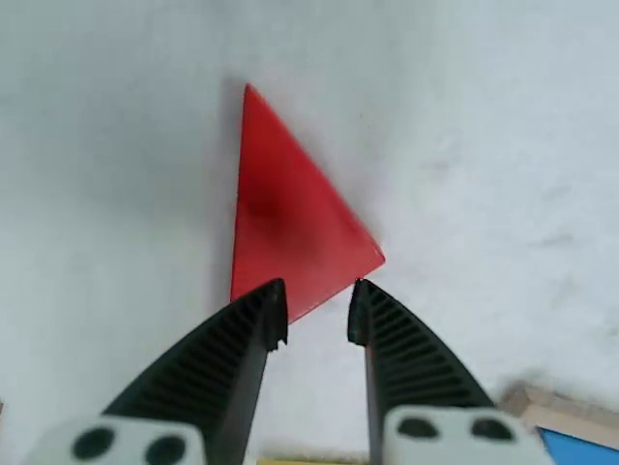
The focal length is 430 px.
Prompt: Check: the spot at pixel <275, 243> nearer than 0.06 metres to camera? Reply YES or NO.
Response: NO.

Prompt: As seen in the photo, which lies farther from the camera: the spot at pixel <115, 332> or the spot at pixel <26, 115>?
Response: The farther one is the spot at pixel <115, 332>.

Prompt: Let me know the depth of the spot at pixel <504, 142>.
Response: I'd say 0.130 metres.

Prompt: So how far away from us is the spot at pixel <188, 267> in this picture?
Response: Maybe 0.156 metres.

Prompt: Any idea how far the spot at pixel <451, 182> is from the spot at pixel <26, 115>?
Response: They're about 0.133 metres apart.

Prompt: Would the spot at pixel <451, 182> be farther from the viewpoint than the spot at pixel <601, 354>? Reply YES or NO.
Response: NO.

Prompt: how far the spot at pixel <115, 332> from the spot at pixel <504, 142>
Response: Straight line: 0.155 metres.

